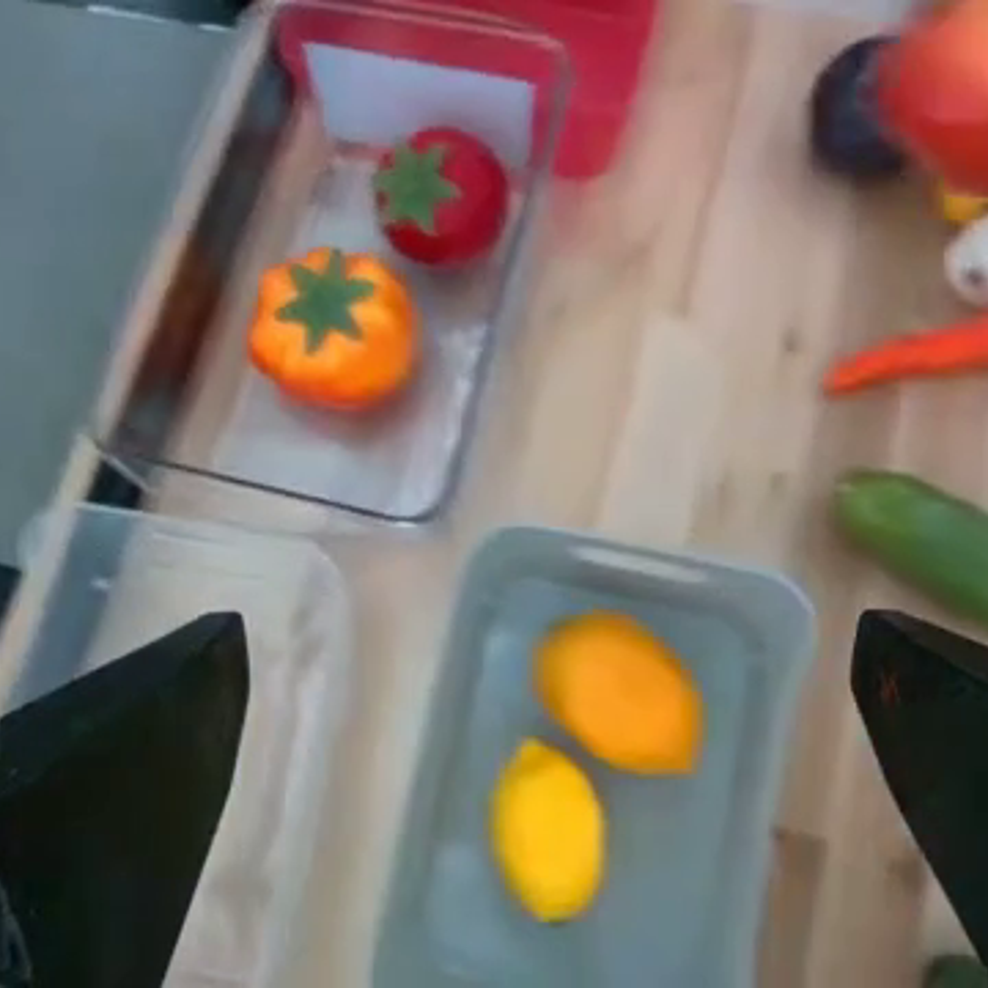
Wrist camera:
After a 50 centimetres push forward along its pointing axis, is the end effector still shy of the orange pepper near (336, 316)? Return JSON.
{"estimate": false}
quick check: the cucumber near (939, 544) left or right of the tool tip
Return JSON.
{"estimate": "right"}
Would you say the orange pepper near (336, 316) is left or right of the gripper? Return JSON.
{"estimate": "left"}
